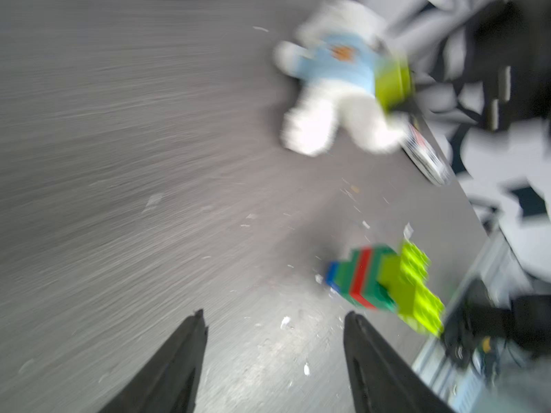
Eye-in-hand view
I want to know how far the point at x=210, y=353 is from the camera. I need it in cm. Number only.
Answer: 25.4
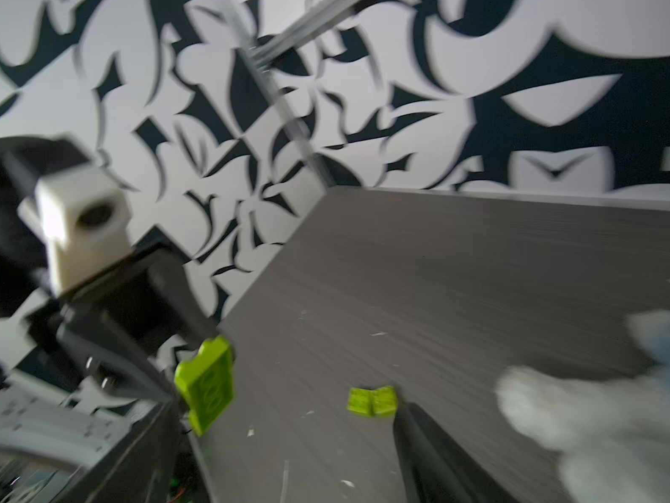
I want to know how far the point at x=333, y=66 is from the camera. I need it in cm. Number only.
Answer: 67.8
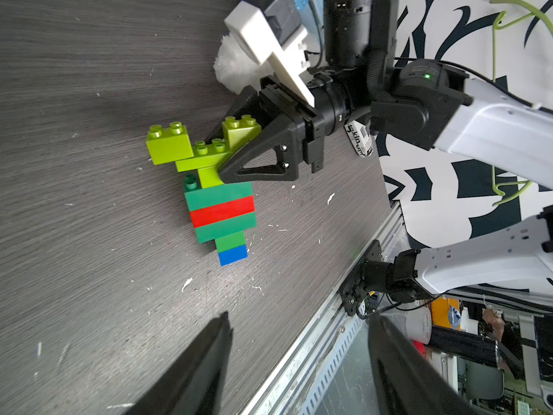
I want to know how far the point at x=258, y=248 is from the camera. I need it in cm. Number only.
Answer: 34.4
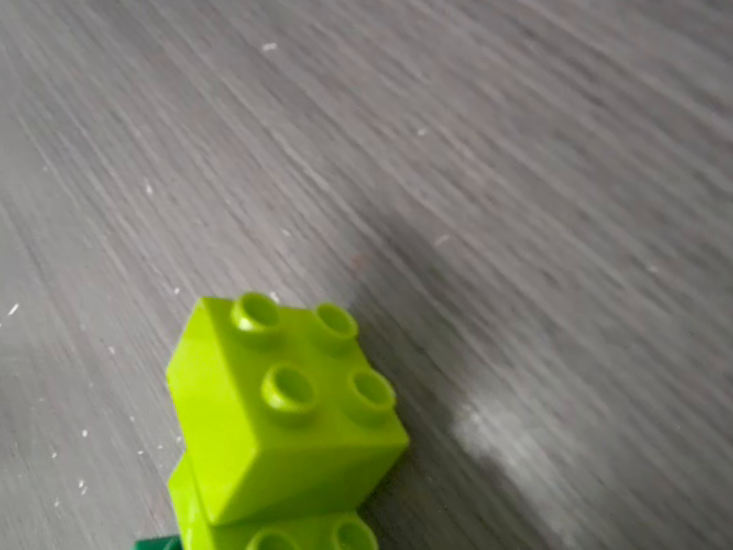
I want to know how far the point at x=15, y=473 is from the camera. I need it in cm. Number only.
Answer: 24.4
